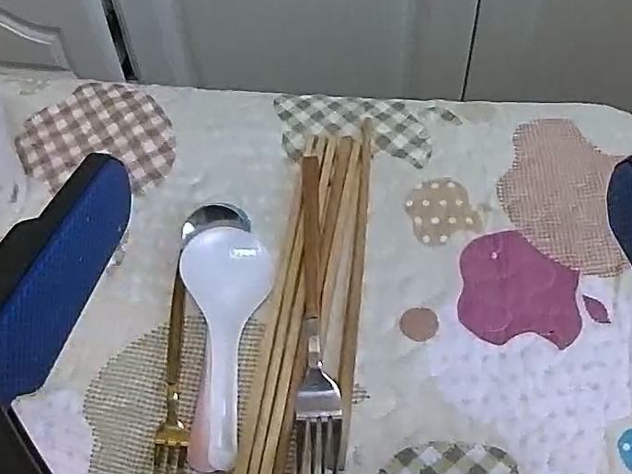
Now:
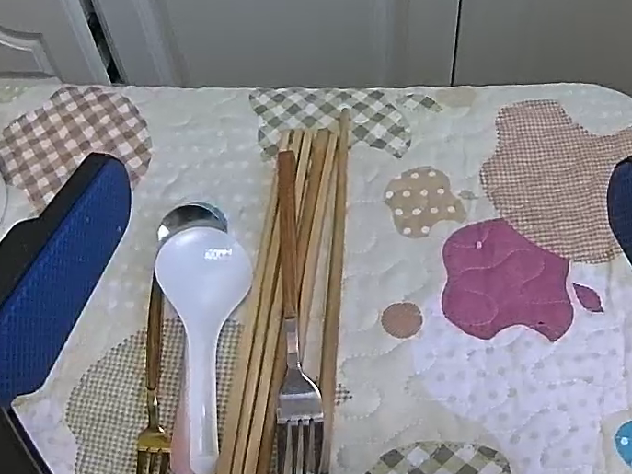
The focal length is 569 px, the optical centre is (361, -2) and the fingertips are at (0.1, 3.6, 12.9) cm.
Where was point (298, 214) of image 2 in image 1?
[321, 218]
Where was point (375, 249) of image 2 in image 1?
[395, 256]
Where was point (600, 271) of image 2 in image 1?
[608, 284]
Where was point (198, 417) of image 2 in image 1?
[218, 412]
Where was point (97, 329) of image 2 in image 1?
[118, 322]
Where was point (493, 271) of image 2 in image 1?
[507, 280]
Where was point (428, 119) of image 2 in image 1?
[448, 132]
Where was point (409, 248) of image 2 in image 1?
[428, 256]
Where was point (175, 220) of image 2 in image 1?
[200, 219]
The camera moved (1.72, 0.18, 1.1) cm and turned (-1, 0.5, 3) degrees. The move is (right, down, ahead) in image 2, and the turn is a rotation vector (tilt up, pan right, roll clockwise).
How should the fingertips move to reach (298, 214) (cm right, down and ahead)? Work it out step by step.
Same point in image 1: (321, 218)
Lens distortion: too large to triangulate
Estimated depth: about 31.8 cm
Right of the camera: about -3.8 cm
Down from the camera: about 12.8 cm
From the fingertips = (right, down, depth) - fingertips = (-3.8, 12.8, 31.8) - (0.1, 3.6, 12.9) = (-3.9, 9.2, 18.9) cm
Between the fingers? no
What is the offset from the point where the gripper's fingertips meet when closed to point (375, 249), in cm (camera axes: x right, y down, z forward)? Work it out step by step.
Same point in image 1: (395, 256)
Lens distortion: too large to triangulate
Estimated depth: about 30.1 cm
Right of the camera: about 0.8 cm
Down from the camera: about 14.3 cm
From the fingertips = (right, down, depth) - fingertips = (0.8, 14.3, 30.1) - (0.1, 3.6, 12.9) = (0.7, 10.7, 17.2) cm
Between the fingers? no
